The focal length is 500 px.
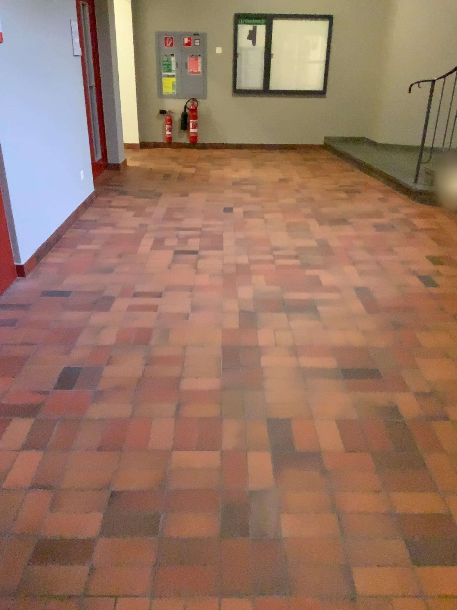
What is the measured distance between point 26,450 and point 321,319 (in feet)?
5.93

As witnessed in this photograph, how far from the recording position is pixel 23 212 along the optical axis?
11.5ft

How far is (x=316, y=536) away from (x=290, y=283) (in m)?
2.09

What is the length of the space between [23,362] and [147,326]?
2.34 ft

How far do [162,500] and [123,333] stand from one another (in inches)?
49.9

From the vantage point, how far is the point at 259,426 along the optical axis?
2.19 metres

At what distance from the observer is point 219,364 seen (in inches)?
104

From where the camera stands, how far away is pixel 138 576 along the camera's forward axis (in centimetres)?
155

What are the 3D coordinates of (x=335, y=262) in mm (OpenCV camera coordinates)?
(847, -284, 3955)

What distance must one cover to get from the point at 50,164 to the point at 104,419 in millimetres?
2615

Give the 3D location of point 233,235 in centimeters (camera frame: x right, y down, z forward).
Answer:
(5, -55, 447)

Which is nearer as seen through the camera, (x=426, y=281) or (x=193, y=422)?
(x=193, y=422)

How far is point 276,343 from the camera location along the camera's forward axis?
283cm

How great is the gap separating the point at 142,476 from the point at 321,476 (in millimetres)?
680

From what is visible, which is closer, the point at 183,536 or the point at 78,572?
the point at 78,572

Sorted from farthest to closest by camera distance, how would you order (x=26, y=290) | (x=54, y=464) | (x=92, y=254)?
(x=92, y=254) → (x=26, y=290) → (x=54, y=464)

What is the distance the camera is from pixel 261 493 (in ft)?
6.08

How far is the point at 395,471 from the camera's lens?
6.41ft

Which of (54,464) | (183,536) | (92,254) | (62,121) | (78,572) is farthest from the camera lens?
(62,121)

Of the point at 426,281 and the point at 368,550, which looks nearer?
the point at 368,550

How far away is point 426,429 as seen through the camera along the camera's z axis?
218cm

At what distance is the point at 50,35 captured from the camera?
3982mm

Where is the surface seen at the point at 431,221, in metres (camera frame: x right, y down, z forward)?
(2.01, -0.76, 4.98)
